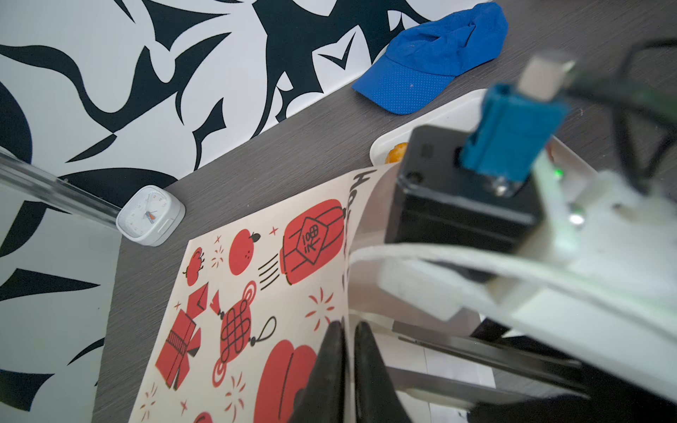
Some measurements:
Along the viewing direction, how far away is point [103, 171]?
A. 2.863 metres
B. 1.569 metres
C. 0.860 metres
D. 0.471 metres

D.

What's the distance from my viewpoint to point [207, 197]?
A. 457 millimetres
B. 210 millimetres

A.

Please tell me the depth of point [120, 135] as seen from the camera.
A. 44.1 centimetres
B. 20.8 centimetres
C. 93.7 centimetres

A.

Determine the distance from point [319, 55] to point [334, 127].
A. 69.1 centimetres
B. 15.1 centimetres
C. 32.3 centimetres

B.

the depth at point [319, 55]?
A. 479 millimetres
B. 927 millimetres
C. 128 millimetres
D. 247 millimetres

A.

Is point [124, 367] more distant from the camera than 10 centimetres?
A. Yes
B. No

A.

